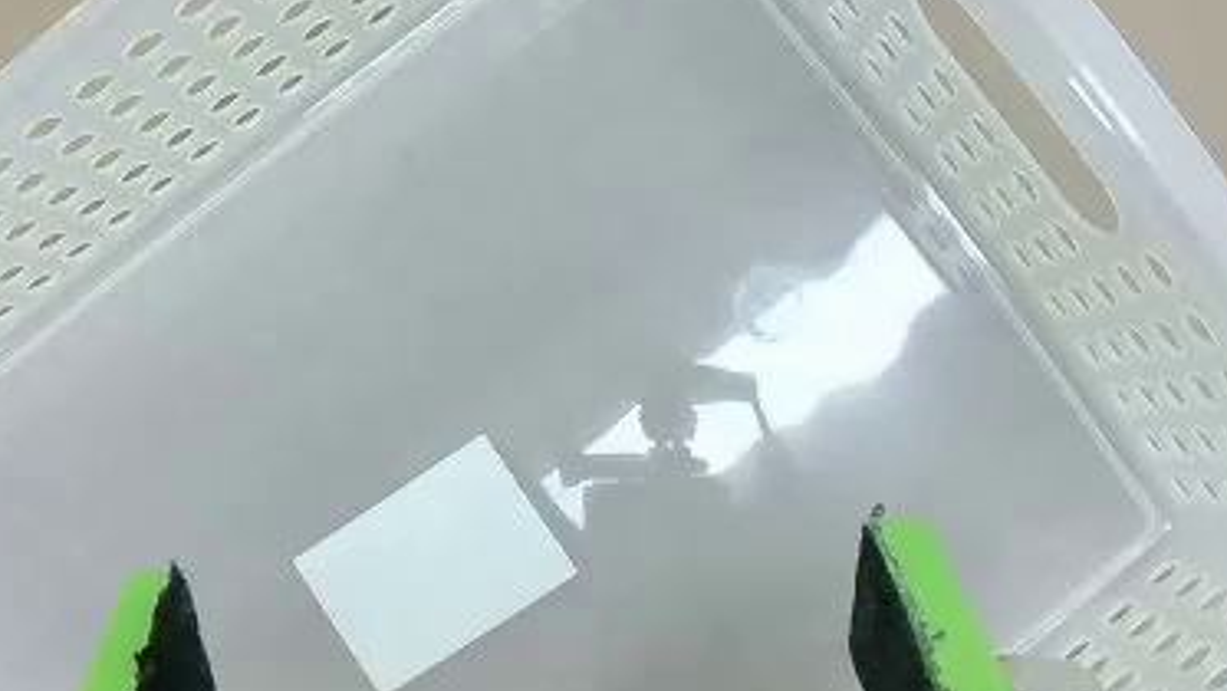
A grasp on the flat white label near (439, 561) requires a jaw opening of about 0.035 m.
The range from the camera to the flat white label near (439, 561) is 0.241 m.
